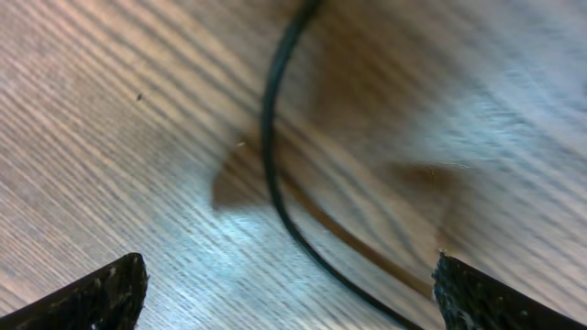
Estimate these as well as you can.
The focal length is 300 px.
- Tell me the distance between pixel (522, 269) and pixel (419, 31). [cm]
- 8.5 centimeters
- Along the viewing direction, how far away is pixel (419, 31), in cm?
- 8.6 centimeters
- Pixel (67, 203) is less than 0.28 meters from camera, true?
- yes
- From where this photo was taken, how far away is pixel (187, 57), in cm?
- 10.3 centimeters
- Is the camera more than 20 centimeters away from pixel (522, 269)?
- no
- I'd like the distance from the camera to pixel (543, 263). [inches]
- 3.8 inches
